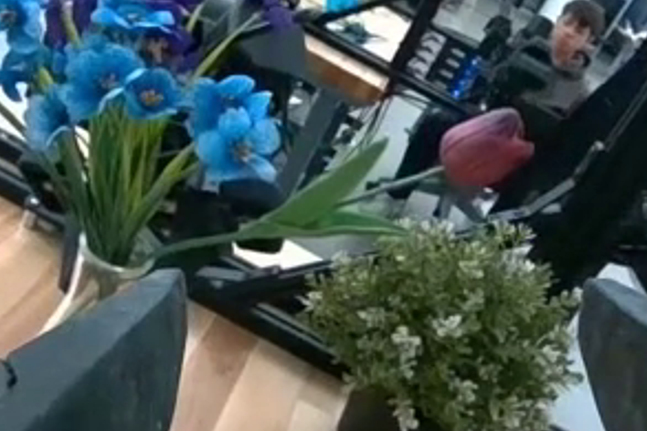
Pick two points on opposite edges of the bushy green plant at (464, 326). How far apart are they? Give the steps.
True size ~ 14.5 cm
Edges: (383, 393), (539, 265)
Size in the image = sqrt((539 - 383)**2 + (393 - 265)**2) = 202 px
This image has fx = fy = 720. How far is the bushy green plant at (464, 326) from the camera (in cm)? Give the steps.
Distance from the camera = focal length * true size / size in the image = 720 * 14.5 / 202 = 51.7 cm
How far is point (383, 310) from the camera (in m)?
0.503
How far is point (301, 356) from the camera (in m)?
0.664
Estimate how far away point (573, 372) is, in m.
0.499
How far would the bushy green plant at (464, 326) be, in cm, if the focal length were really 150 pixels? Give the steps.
Distance from the camera = focal length * true size / size in the image = 150 * 14.5 / 202 = 10.8 cm
